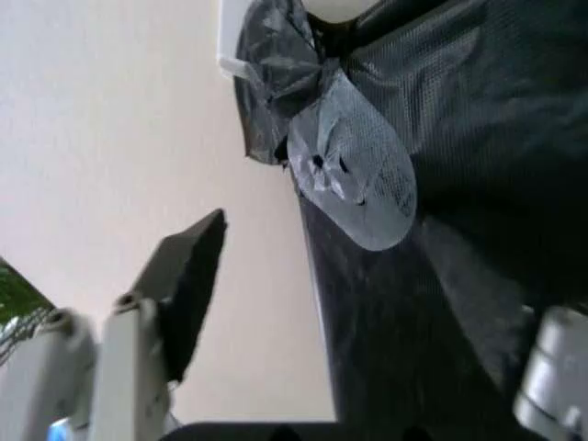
what is distance of the spot at <292, 233> to the camera
Give it in cm.
The camera sees the spot at <292, 233> at a depth of 20.7 centimeters.
Determine the distance from the spot at <288, 210> to the spot at <292, 233>. Give it in cm.
The real-world distance between the spot at <288, 210> and the spot at <292, 233> is approximately 1.3 centimeters.
Give me the depth of the spot at <288, 210>. Give it in cm.
The spot at <288, 210> sits 20.1 centimeters from the camera.
